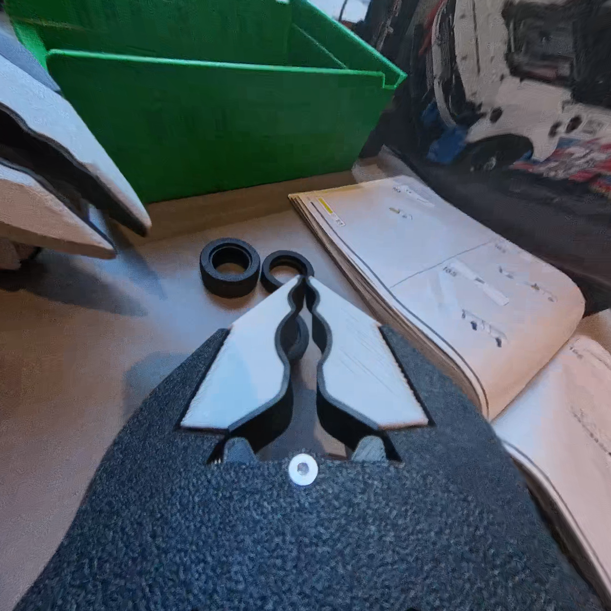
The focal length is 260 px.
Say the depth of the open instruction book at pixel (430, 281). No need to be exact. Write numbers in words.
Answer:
Twenty-two centimetres
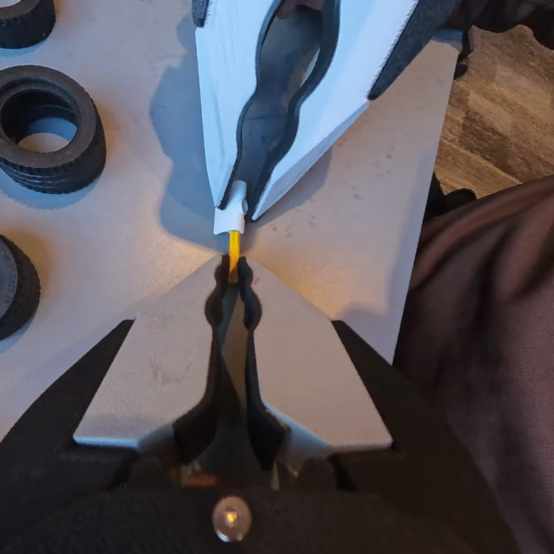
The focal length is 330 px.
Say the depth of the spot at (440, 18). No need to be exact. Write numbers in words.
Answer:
Twelve centimetres
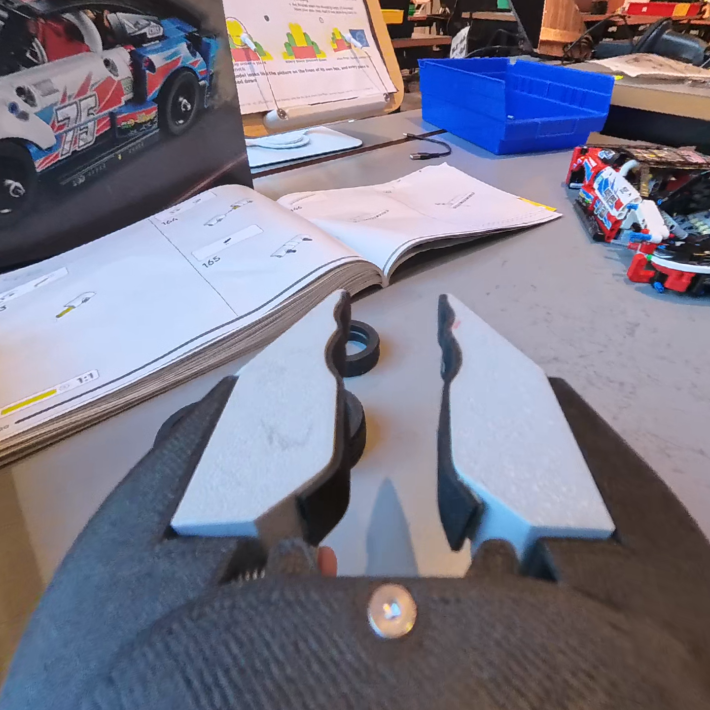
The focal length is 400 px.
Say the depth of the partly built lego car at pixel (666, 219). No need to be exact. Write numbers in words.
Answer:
Thirty-three centimetres
